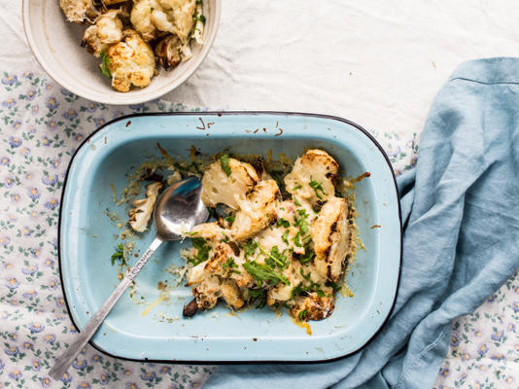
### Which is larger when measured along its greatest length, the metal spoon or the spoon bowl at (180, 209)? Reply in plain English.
I'd go with the metal spoon.

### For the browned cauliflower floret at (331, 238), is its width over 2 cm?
Yes

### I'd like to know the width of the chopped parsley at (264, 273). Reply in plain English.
2.0 cm, roughly.

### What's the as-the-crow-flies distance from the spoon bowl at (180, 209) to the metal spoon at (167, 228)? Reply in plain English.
About 2.1 cm apart.

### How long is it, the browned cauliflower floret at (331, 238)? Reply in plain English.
7.1 cm or so.

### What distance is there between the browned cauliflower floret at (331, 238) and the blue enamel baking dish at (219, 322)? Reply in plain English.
About 12.7 cm, straight-line.

